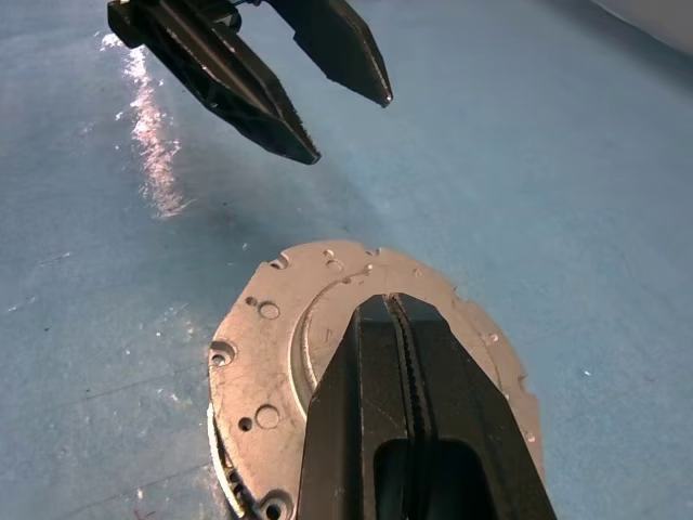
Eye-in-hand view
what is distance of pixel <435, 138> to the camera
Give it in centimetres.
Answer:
I'd estimate 29.3cm.
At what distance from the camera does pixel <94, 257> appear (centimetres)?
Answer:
I'd say 18.8cm.
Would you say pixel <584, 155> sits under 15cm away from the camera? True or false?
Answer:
false
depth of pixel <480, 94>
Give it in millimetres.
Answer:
It's 339mm away.
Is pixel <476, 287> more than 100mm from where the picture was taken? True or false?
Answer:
true
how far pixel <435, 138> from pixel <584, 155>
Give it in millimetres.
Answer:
About 112mm.
